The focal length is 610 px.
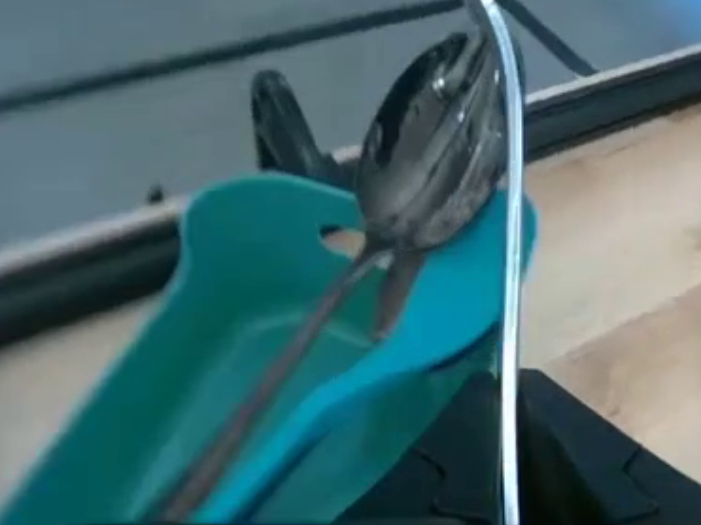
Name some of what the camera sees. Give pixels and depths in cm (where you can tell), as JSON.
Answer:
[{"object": "utensil", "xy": [495, 227]}, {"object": "shiny bowl", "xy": [424, 129]}, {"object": "teal holder", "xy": [257, 363], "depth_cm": 20.9}]

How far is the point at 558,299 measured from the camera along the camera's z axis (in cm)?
24.1

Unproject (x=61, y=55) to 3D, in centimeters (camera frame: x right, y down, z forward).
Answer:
(-78.0, -56.6, 186.6)

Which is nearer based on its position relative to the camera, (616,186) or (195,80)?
(616,186)

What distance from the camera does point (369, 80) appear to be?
70.19 inches

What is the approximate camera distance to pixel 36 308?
0.227m

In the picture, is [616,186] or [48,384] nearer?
[48,384]

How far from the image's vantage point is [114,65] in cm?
183.6

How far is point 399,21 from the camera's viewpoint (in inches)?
77.89

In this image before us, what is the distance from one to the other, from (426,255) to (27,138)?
1.701 m

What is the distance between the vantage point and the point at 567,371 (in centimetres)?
22.0

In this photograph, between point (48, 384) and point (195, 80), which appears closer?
point (48, 384)

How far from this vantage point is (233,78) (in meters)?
1.801

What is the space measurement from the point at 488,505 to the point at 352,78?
5.950 ft

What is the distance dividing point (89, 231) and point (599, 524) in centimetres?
23.0

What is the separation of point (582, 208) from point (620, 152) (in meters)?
0.050

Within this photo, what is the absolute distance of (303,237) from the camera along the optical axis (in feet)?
0.660

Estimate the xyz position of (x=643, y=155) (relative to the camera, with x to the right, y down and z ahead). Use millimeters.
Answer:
(150, -55, 296)
